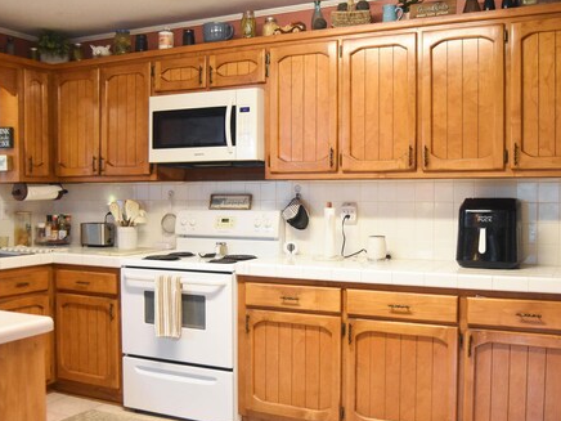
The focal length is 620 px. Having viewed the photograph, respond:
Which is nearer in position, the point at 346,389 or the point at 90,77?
the point at 346,389

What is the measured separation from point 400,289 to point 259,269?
755mm

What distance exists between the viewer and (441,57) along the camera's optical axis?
10.2ft

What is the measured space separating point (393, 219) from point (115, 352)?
5.99ft

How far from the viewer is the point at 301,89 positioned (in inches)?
135

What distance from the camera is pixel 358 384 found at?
306cm

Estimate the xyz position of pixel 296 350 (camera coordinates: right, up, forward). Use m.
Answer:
(0.08, -0.73, 3.20)

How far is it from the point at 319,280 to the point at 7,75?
2528 millimetres

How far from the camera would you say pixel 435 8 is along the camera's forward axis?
315cm

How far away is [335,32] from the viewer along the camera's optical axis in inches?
132

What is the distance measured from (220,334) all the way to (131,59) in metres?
1.85

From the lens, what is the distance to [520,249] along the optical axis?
10.7 ft

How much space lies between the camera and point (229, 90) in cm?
356

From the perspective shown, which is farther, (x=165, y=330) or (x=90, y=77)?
(x=90, y=77)

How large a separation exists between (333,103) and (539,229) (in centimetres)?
127

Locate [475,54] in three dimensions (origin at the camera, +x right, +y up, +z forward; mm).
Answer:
(953, 760, 3052)

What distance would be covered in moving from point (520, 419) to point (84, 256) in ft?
8.46

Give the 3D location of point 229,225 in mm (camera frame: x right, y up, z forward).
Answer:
(-316, -97, 3836)

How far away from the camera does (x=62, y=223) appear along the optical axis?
4.46 m

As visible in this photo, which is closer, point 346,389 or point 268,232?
point 346,389

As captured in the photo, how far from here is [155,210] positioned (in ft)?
14.0
